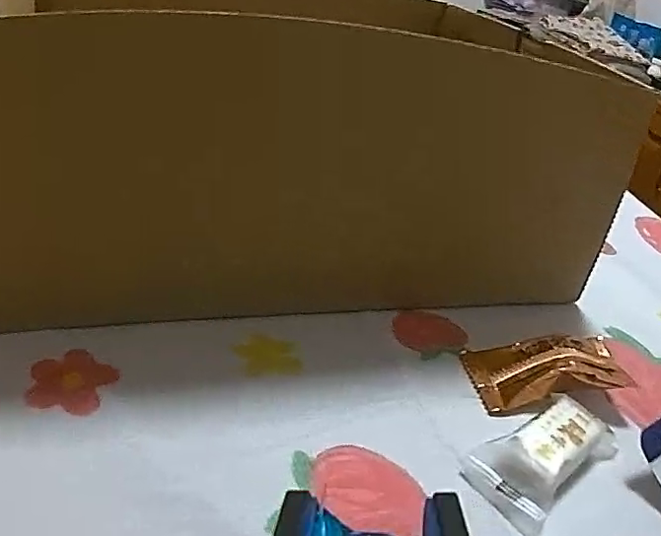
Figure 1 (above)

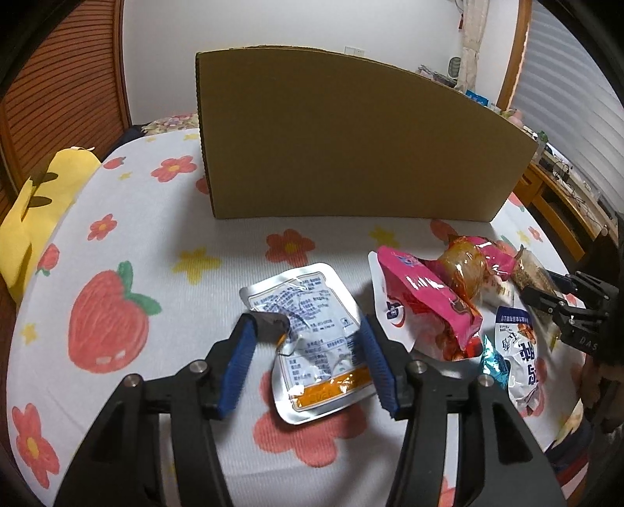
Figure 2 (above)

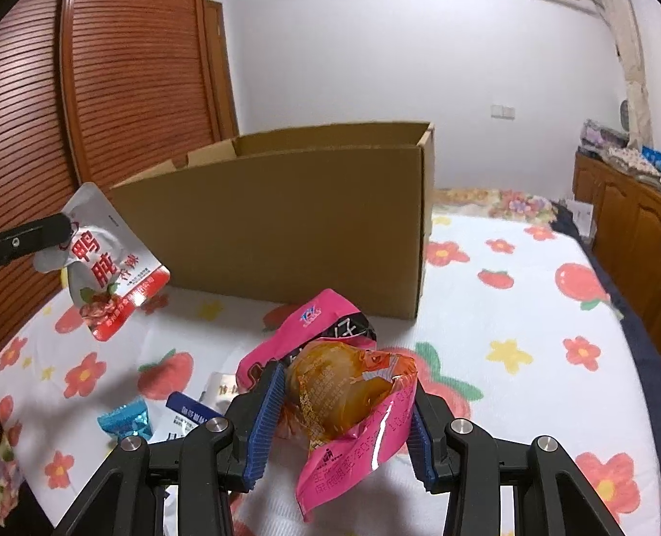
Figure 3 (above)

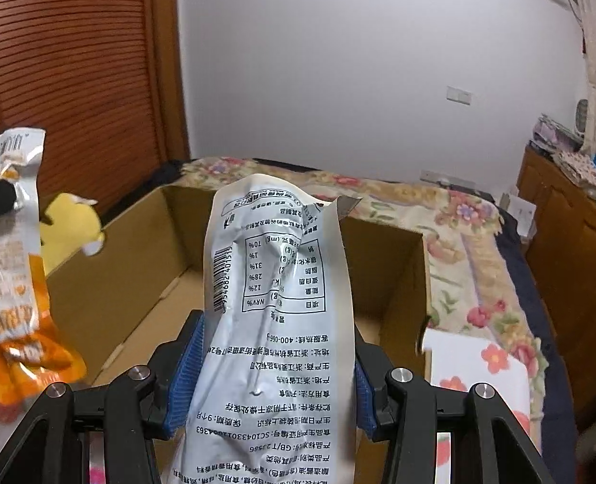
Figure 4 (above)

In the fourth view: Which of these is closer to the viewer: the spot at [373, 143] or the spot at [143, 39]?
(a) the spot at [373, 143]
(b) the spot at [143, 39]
b
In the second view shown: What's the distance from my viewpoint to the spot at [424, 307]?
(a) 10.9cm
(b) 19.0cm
a
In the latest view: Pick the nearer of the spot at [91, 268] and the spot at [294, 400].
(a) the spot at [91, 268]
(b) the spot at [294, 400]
b
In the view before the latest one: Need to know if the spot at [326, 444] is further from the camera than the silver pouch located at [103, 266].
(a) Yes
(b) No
b
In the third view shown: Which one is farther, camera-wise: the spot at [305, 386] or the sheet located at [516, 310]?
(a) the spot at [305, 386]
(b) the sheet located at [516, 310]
b
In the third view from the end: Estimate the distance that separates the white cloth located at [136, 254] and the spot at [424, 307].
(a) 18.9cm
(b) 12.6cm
a
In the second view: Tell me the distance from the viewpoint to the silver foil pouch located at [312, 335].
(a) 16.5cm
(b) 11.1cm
b
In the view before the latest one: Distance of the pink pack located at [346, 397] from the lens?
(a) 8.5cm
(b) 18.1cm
a
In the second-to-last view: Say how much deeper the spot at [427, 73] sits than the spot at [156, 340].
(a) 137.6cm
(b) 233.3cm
a
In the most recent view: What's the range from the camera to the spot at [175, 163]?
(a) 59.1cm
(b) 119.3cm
b
